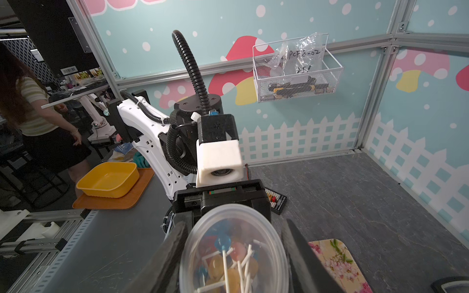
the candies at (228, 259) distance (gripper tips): 1.1 cm.
